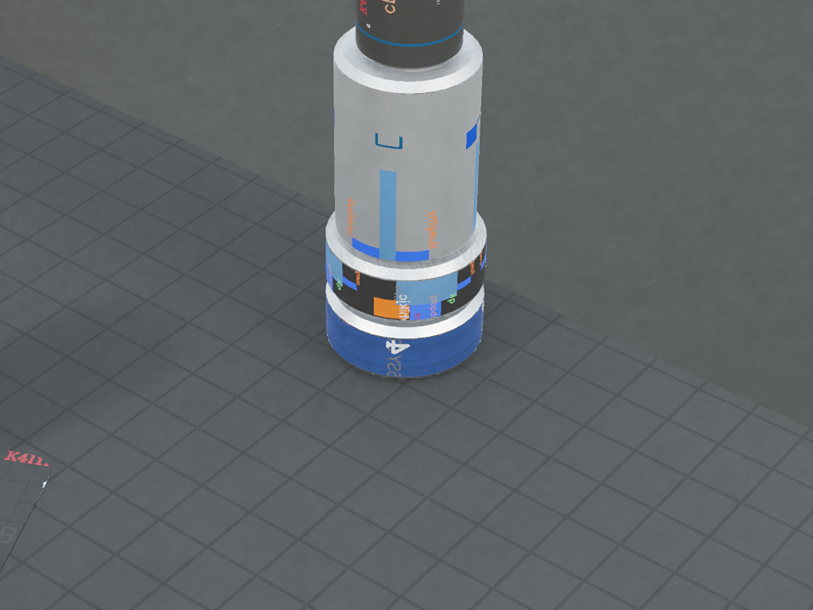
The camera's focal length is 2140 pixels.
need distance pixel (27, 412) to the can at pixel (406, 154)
24.3 centimeters

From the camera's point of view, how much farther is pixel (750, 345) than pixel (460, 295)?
136.1 centimeters

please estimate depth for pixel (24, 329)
116.6 centimeters

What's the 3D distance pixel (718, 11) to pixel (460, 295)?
205.8 centimeters

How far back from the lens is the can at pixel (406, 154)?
105.3 centimeters

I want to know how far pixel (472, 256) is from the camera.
111.1 centimeters

